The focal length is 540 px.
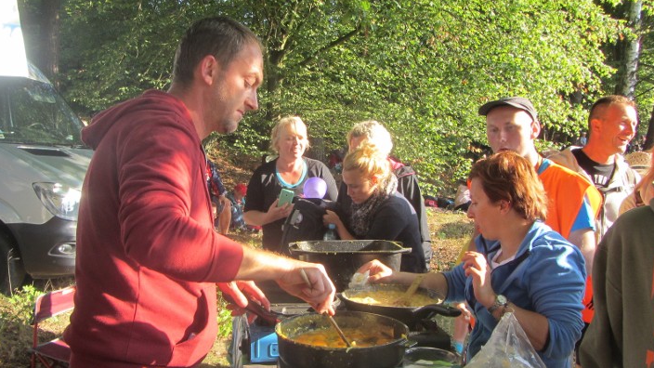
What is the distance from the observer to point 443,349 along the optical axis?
2061 mm

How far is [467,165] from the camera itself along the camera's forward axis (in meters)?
10.9

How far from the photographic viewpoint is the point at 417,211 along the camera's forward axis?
3.95 metres

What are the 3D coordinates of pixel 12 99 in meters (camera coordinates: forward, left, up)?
(5.71, 3.41, 0.91)

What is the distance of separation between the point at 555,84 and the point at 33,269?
28.8ft

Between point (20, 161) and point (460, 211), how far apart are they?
10.9 metres

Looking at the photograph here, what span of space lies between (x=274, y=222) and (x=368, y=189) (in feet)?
3.64

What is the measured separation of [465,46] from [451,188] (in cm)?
668

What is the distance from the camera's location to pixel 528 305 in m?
1.99

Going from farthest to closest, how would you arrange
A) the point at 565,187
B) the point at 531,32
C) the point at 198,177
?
the point at 531,32
the point at 565,187
the point at 198,177

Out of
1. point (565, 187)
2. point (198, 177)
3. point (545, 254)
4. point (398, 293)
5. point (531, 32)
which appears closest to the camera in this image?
point (198, 177)

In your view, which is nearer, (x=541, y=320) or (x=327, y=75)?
(x=541, y=320)

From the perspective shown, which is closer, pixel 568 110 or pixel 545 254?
pixel 545 254

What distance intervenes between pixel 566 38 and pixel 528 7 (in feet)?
3.26

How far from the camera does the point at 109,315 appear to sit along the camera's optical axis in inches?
59.8

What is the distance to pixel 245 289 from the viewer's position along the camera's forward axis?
215 cm

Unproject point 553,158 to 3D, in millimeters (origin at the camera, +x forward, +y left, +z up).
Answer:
(4053, -1664, 186)

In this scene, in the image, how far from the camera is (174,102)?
162cm

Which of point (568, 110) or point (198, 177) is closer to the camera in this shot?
point (198, 177)

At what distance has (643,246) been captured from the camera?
5.55 feet

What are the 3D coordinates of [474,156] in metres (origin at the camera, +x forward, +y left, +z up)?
(18.53, -4.98, 0.92)

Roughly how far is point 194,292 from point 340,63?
30.7ft

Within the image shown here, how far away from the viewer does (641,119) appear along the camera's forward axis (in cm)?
2531
